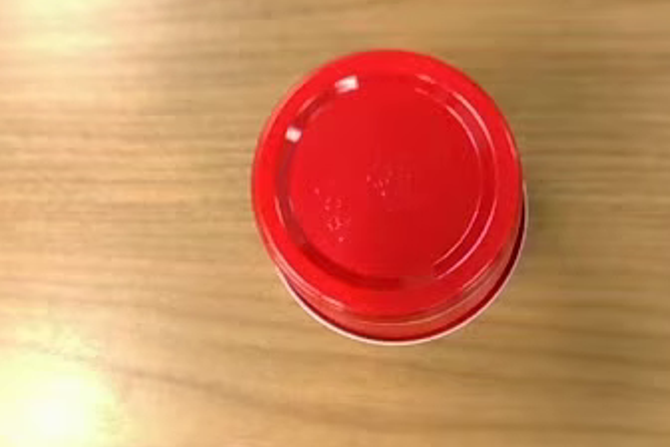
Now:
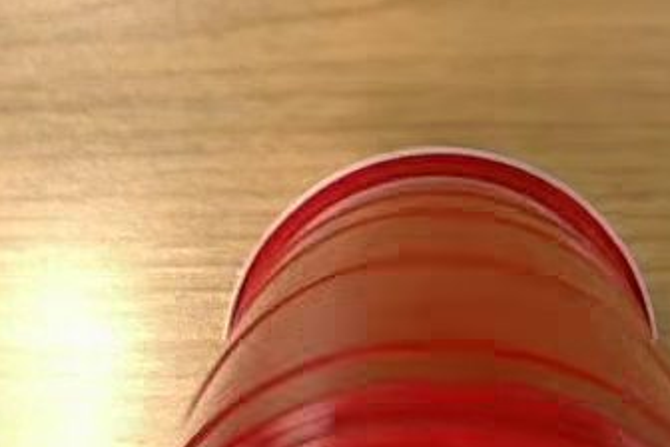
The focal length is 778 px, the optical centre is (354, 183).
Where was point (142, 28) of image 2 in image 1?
[183, 18]
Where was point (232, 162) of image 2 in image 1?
[233, 95]
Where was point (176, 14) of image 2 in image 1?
[204, 10]
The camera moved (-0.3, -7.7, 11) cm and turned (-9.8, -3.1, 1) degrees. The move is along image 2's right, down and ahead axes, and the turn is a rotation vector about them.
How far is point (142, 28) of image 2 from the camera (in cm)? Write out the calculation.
In image 1: (183, 18)
Lens distortion: small
Without the rotation = (183, 18) rotated by (9.8, 3.1, -1) degrees = (215, -122)
Parallax in y = -122 − 28 = -150 px
Pixels from centre = -122 − 183 = -305 px
Depth = (focal length × move down − pixels from centre × move ahead) ÷ parallax = (778 × (-7.7) − (-305) × 11) ÷ (-150) = (-5990.6 − (-3355)) ÷ (-150) = -2635.6 ÷ (-150) = 17.6 cm
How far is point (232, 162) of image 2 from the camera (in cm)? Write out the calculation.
In image 1: (233, 95)
Lens distortion: small
Without the rotation = (233, 95) rotated by (9.8, 3.1, -1) degrees = (270, -41)
Parallax in y = -41 − 162 = -203 px
Pixels from centre = -41 − 183 = -224 px
Depth = (focal length × move down − pixels from centre × move ahead) ÷ parallax = (778 × (-7.7) − (-224) × 11) ÷ (-203) = (-5990.6 − (-2464)) ÷ (-203) = -3526.6 ÷ (-203) = 17.4 cm
